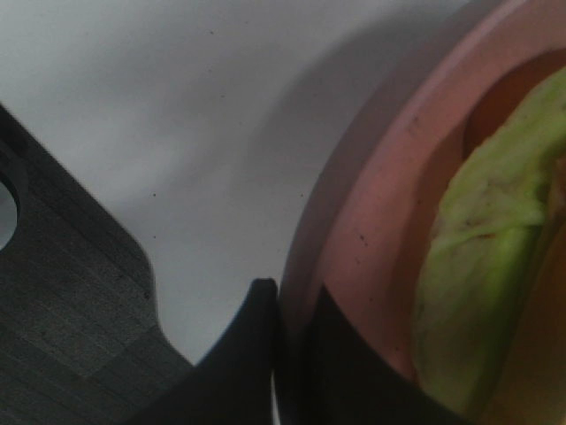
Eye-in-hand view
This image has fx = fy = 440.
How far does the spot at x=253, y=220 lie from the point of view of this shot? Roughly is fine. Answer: It's about 23 centimetres away.
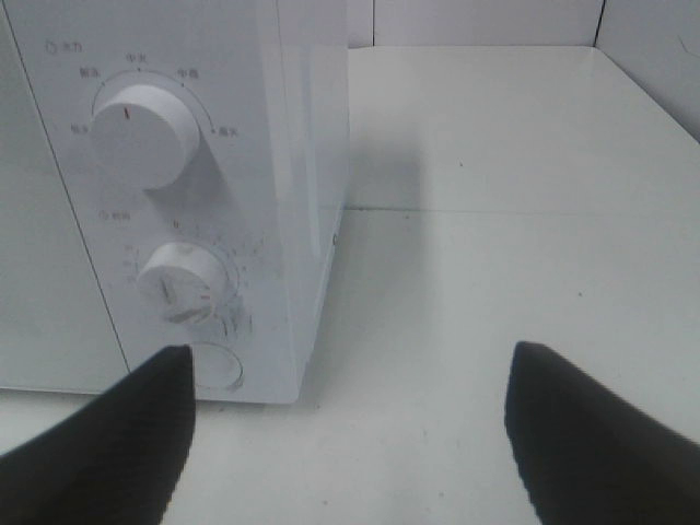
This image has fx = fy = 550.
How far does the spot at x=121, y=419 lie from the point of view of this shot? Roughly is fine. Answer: It's about 9 centimetres away.
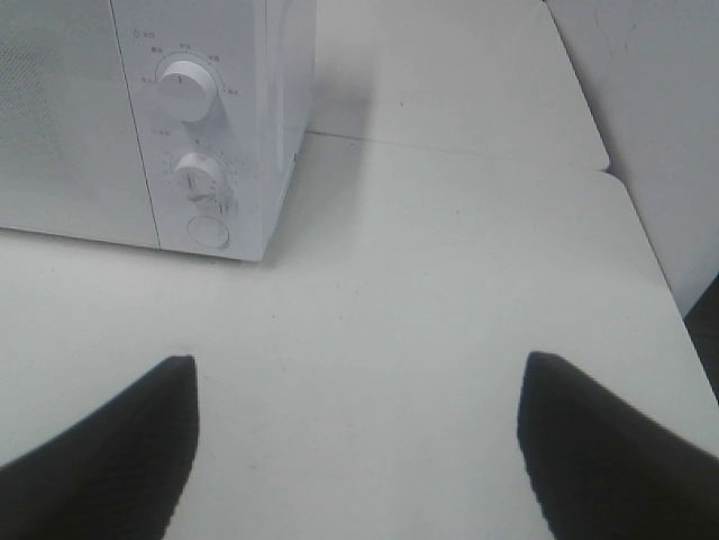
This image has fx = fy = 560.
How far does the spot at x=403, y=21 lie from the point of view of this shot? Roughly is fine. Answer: It's about 97 centimetres away.
